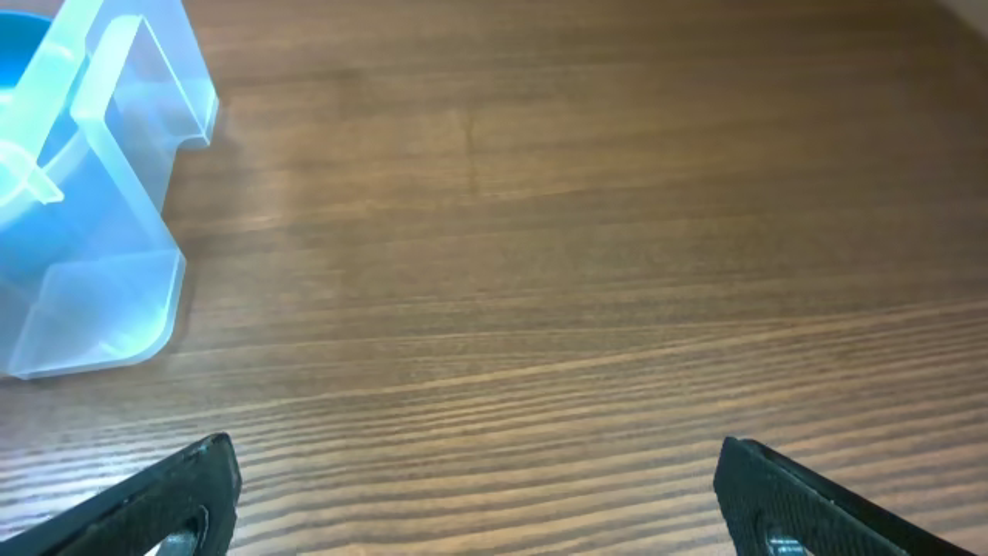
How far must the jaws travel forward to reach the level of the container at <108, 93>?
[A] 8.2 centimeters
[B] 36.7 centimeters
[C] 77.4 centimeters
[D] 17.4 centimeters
[D] 17.4 centimeters

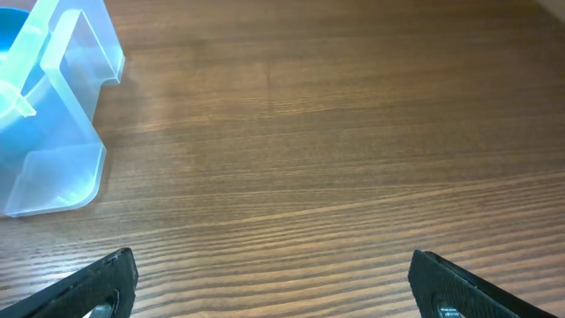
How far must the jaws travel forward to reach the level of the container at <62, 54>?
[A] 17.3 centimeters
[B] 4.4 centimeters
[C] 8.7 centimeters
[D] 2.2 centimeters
[A] 17.3 centimeters

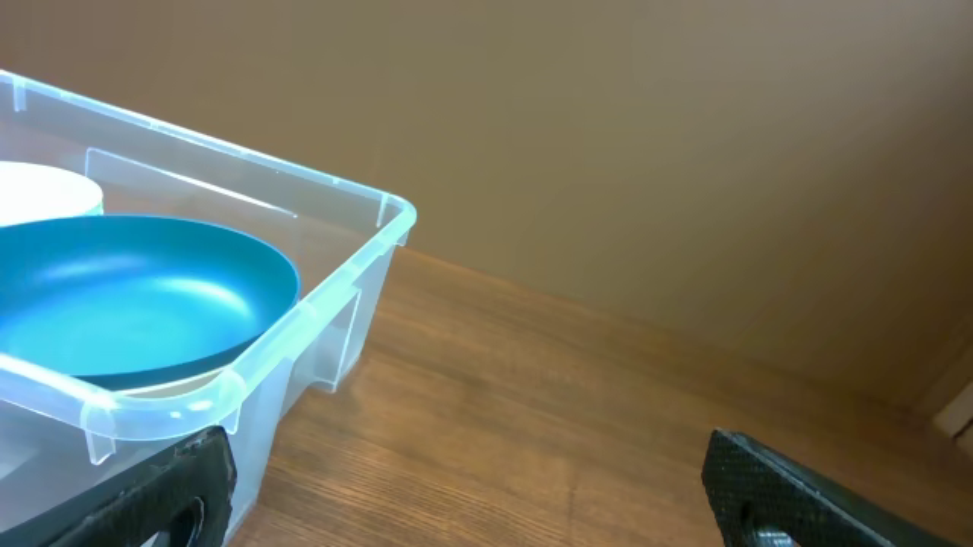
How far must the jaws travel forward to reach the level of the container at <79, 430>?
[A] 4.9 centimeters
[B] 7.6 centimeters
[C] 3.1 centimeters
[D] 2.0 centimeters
[A] 4.9 centimeters

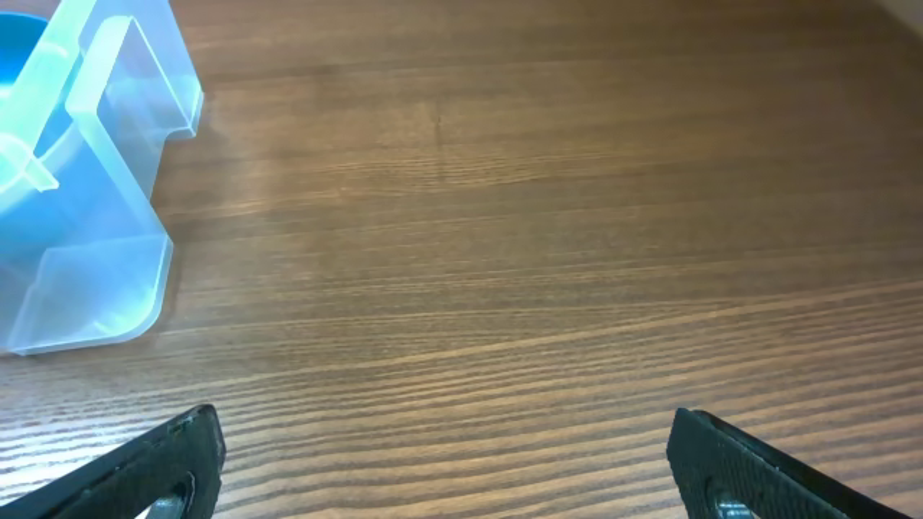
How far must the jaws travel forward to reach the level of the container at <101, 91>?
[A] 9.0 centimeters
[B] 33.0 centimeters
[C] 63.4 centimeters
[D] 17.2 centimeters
[D] 17.2 centimeters

